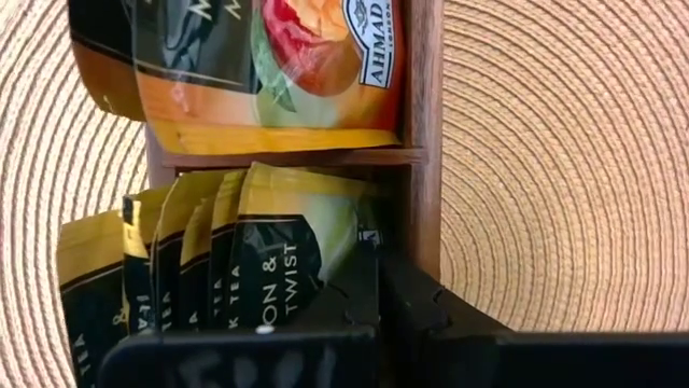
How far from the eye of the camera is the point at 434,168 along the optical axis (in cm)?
9.2

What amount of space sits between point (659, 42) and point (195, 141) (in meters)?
0.169

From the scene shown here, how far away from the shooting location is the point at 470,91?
5.35 inches

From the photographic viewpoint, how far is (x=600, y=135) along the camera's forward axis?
136 mm

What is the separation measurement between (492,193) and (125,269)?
0.126 m

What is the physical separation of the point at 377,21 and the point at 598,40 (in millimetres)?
103

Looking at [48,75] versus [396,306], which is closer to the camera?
[396,306]

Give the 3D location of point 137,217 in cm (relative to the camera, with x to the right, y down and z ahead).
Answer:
(-3.7, 0.4, 6.2)

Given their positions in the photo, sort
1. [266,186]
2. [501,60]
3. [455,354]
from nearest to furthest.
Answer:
[455,354] < [266,186] < [501,60]

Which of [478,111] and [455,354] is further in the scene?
[478,111]

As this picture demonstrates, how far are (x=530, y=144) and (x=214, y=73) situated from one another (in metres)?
0.121

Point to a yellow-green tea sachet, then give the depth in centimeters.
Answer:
(273, 253), 7.5 centimeters

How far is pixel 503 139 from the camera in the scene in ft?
0.449

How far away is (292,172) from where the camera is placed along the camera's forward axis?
0.079m

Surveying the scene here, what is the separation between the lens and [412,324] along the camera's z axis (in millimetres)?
65

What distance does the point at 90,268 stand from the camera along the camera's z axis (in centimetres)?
6.3

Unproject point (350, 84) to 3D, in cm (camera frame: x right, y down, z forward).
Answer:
(0.1, -2.6, 7.9)

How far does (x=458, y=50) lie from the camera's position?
134 millimetres
